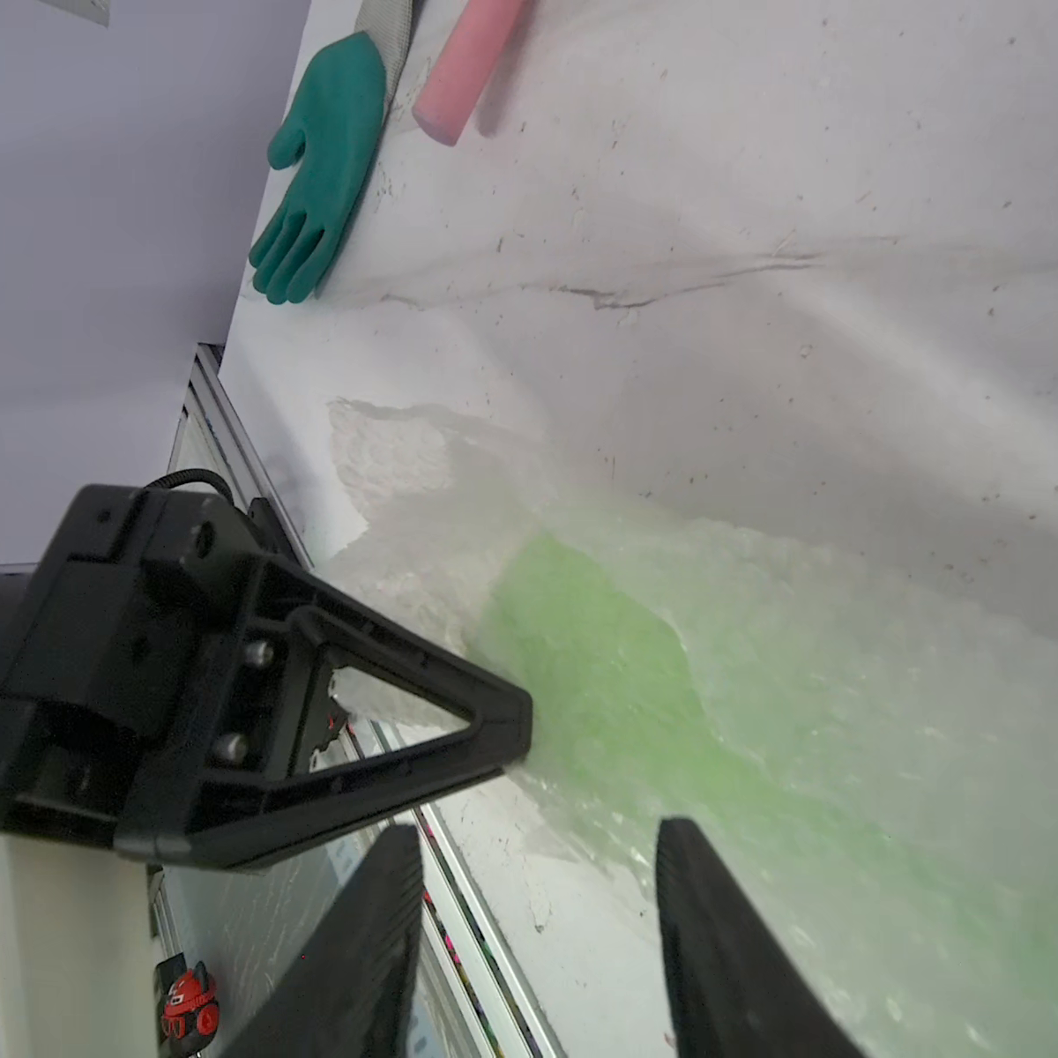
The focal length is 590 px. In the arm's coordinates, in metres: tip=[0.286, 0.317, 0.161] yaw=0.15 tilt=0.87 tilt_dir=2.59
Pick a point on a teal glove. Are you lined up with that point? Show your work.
Teal glove: at (332, 126)
Where the gripper would land if it went straight down: (818, 697)
Gap right in the image: about -0.290 m
Gap up in the image: about 0.305 m
Image right, in the arm's axes = (cos(yaw), sin(yaw)) = (cos(0.15), sin(0.15)) = (0.989, 0.149)
Image up, in the arm's axes = (-sin(yaw), cos(yaw)) = (-0.149, 0.989)
Move = gap right * image right + gap up * image up = -0.290 * (0.989, 0.149) + 0.305 * (-0.149, 0.989) = (-0.332, 0.258) m
Target = tip + move = (0.286, 0.317) + (-0.332, 0.258) = (-0.046, 0.575) m
Distance to move = sqrt((-0.332)^2 + 0.258^2) = 0.420 m
Lined up (within 0.02 m)? 0.420 >= 0.02, so no
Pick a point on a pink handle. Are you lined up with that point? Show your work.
Pink handle: at (456, 82)
Where the gripper would land if it went straight down: (818, 697)
Gap right in the image: about -0.147 m
Gap up in the image: about 0.253 m
Image right, in the arm's axes = (cos(yaw), sin(yaw)) = (cos(0.15), sin(0.15)) = (0.989, 0.149)
Image up, in the arm's axes = (-sin(yaw), cos(yaw)) = (-0.149, 0.989)
Move = gap right * image right + gap up * image up = -0.147 * (0.989, 0.149) + 0.253 * (-0.149, 0.989) = (-0.183, 0.228) m
Target = tip + move = (0.286, 0.317) + (-0.183, 0.228) = (0.103, 0.545) m
Distance to move = sqrt((-0.183)^2 + 0.228^2) = 0.292 m
Lined up (within 0.02 m)? 0.292 >= 0.02, so no
